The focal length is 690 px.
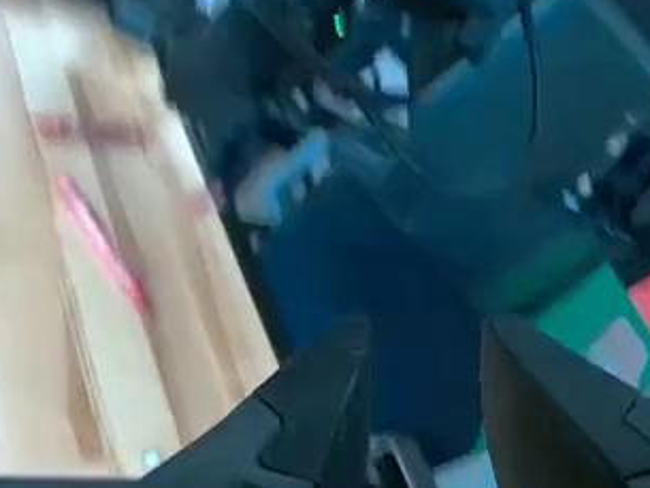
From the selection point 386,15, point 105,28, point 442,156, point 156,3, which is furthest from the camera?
point 442,156

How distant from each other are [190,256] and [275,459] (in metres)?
0.408

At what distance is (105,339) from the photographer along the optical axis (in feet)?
1.225

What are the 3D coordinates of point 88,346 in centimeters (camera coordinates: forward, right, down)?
(36.3, -12.1, 5.2)

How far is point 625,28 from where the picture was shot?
3.868ft

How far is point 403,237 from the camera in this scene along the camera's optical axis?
145.9 centimetres

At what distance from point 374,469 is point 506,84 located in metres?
0.985

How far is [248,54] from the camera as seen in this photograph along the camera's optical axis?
335mm

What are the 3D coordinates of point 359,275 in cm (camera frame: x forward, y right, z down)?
(123.6, 6.3, 5.6)

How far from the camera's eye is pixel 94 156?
0.454m

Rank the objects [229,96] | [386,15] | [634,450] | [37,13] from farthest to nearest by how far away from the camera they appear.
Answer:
[37,13] → [386,15] → [229,96] → [634,450]

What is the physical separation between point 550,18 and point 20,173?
1055mm

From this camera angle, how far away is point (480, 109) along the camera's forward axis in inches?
49.96

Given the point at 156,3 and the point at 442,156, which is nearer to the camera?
the point at 156,3

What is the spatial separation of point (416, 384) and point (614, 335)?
39.6 cm

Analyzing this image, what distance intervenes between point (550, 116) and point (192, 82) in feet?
3.485

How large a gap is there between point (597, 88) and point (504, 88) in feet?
0.563

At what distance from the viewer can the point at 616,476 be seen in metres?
0.060

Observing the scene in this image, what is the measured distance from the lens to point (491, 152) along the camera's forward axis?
130.0cm

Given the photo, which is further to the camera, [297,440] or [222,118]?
[222,118]

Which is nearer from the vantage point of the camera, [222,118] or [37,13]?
[222,118]

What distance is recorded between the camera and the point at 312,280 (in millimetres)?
1122

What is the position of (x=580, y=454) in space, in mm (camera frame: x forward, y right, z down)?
(67, 25, 21)
